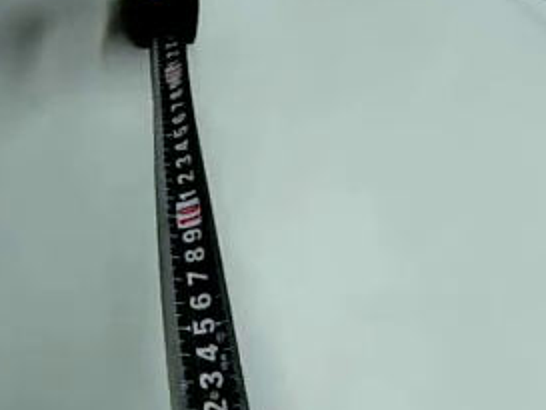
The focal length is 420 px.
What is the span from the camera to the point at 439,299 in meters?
0.167

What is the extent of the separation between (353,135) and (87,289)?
0.477 feet

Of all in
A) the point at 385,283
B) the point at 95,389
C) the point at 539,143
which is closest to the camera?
the point at 95,389

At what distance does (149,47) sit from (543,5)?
385 mm

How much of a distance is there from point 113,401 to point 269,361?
60mm

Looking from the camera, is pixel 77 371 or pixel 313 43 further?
pixel 313 43

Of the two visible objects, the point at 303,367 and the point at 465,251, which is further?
the point at 465,251

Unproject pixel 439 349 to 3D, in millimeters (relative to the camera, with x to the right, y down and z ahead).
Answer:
(68, 57, 155)

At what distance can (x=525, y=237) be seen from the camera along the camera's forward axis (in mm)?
186

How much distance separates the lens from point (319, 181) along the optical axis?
19.4 cm

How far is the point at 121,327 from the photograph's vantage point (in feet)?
0.497

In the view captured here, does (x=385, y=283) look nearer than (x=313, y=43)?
Yes

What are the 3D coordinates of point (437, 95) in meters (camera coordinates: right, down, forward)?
(0.098, -0.066, 0.235)

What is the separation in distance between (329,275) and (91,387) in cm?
10.4

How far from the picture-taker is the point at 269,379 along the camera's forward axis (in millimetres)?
145

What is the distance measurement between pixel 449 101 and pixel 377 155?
7.1 cm

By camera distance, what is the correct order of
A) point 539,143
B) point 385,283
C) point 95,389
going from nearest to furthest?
point 95,389, point 385,283, point 539,143

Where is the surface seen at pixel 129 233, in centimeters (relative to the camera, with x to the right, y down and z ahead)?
(-6.1, 1.2, 17.4)

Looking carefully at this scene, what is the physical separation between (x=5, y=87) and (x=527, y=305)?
0.316 m

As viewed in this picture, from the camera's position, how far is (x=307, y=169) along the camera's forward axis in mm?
198

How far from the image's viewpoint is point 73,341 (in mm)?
146

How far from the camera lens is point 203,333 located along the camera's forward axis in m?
0.146

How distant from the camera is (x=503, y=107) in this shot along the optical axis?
0.775 ft
